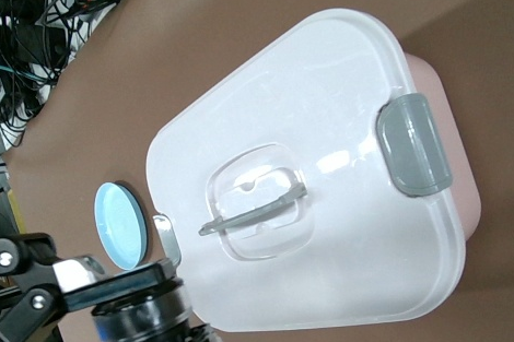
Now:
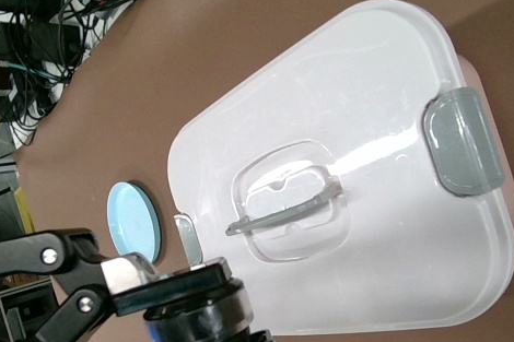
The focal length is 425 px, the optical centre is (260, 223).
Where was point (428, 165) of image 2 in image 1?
[382, 167]
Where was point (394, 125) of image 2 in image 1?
[351, 129]
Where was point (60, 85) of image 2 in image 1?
[47, 87]
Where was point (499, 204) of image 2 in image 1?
[448, 204]
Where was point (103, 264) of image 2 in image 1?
[55, 266]
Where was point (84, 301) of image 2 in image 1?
[37, 298]
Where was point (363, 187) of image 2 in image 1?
[325, 188]
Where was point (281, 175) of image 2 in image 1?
[251, 176]
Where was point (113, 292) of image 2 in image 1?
[64, 290]
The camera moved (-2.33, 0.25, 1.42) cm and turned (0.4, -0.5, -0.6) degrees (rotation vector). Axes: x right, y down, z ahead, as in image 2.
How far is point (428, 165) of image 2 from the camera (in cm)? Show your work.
Match in image 1: (382, 167)
Lens distortion: small
With the camera's turn undone = (382, 167) rotated by (-0.4, 0.5, 0.6) degrees = (386, 171)
Disparity in x = 386 - 428 = -42 px
Pixels from centre = 386 - 260 = 126 px
Depth = (focal length × move right - pixels from centre × move ahead) / disparity = (425 × (-2.33) - 126 × 1.42) / (-42) = (-990.25 - 178.92) / (-42) = -1169.17 / (-42) = 27.8 cm
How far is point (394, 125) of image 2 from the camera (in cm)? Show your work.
Match in image 1: (351, 129)
Lens distortion: small
With the camera's turn undone = (351, 129) rotated by (-0.4, 0.5, 0.6) degrees = (356, 133)
Disparity in x = 356 - 394 = -38 px
Pixels from centre = 356 - 260 = 96 px
Depth = (focal length × move right - pixels from centre × move ahead) / disparity = (425 × (-2.33) - 96 × 1.42) / (-38) = (-990.25 - 136.32) / (-38) = -1126.57 / (-38) = 29.6 cm
